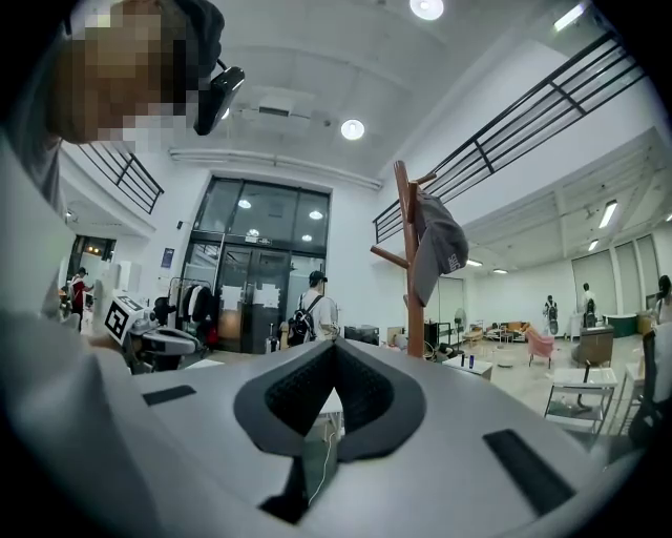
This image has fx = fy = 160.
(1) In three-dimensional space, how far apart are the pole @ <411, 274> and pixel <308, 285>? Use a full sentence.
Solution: The actual distance between the pole @ <411, 274> and pixel <308, 285> is close to 3.68 m.
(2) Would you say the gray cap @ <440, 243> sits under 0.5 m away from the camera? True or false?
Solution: true
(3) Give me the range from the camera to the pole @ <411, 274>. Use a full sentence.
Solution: By my estimate, the pole @ <411, 274> is 0.29 m from the camera.
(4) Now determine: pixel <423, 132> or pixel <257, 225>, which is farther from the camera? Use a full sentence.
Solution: Ranking pixel <423, 132> and pixel <257, 225> by depth, the farther comes out as pixel <257, 225>.
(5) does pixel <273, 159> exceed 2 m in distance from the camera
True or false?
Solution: true
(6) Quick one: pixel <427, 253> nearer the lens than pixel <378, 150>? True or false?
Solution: true
